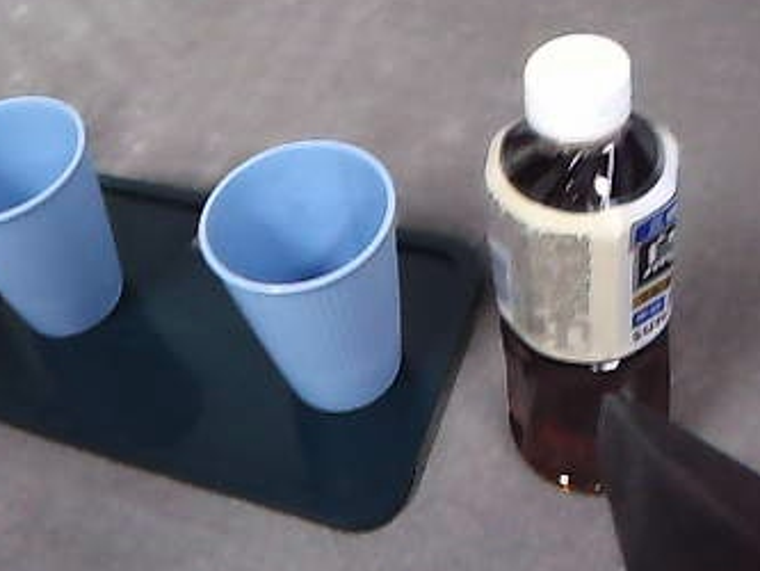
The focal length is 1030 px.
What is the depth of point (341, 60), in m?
0.644
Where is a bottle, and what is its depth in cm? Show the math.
Position in the image: (580, 174)
Edges: (494, 263), (672, 263)
Size in the image = 672 - 494 = 178 px
Physical size ≈ 5.6 cm
Depth = focal length × physical size / size in the image = 1030 × 5.6 / 178 = 32.4 cm
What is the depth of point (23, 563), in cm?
45.7
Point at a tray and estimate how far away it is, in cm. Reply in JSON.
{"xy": [170, 391], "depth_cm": 49.8}
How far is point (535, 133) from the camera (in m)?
0.323
